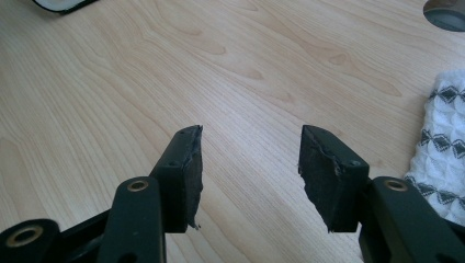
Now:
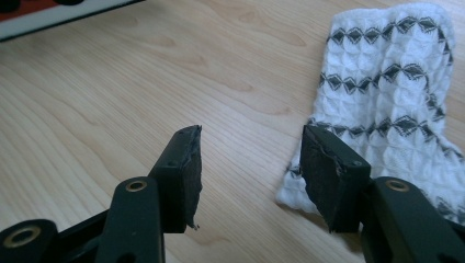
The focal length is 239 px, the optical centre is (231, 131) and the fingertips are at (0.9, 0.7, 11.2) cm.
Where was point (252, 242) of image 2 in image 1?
out of view
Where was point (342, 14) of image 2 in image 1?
[455, 72]
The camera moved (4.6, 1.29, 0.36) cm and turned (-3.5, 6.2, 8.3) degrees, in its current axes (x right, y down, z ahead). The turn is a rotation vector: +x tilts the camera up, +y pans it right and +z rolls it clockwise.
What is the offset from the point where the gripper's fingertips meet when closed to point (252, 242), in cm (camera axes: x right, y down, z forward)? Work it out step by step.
In image 1: out of view, so can't triangulate
Depth by eye ~ 14.5 cm
Right of the camera = (x - centre x) * depth / focal length = (252 - 231) * 14.5 / 239 = 1.3 cm
Down from the camera = (y - centre y) * depth / focal length = (242 - 131) * 14.5 / 239 = 6.7 cm
From the fingertips = (right, down, depth) - fingertips = (1.3, 6.7, 14.5) - (0.9, 0.7, 11.2) = (0.4, 6.0, 3.3) cm
Would the fingertips close on that exact spot? no
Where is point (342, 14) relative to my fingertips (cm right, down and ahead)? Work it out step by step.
In image 1: (455, 72)
Lens distortion: small
Corrected for the turn = (455, 72) rotated by (3.5, -6.2, -8.3) degrees = (404, 34)
Shift in x = 404 - 342 = 62 px
Pixels from centre = 404 - 231 = 173 px
Depth = (focal length * move right - pixels from centre * move ahead) / shift = (239 * 4.6 - 173 * 0.36) / 62 = (1099.4 - 62.28) / 62 = 1037.12 / 62 = 16.7 cm
Right of the camera = (x - centre x) * depth / focal length = (342 - 231) * 16.7 / 239 = 7.8 cm
Down from the camera = (y - centre y) * depth / focal length = (14 - 131) * 16.7 / 239 = -8.2 cm
From the fingertips = (right, down, depth) - fingertips = (7.8, -8.2, 16.7) - (0.9, 0.7, 11.2) = (6.9, -8.9, 5.5) cm
Would the fingertips close on that exact spot? no
